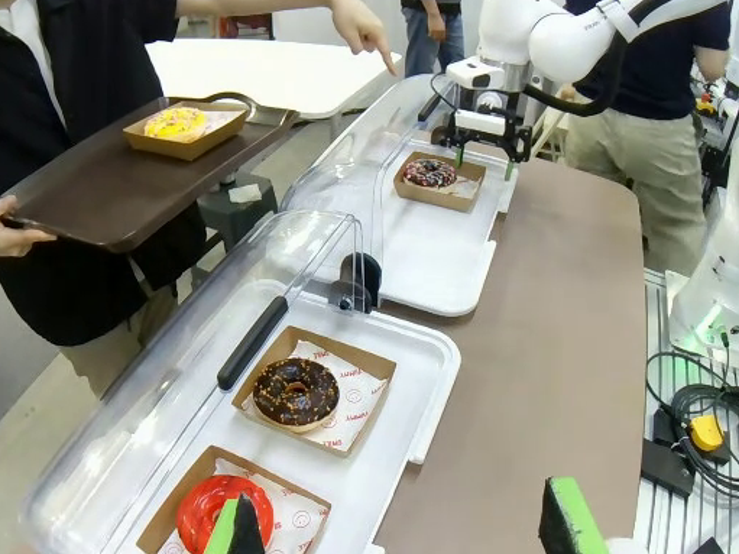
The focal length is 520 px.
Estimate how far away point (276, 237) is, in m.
0.526
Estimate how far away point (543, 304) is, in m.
0.711
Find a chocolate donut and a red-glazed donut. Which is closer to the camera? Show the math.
Chocolate donut: pixel (294, 394), depth ≈ 55.9 cm
Red-glazed donut: pixel (198, 511), depth ≈ 46.2 cm
Compare the depths: 46.2 < 55.9
Answer: red-glazed donut
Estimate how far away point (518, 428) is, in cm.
57.4
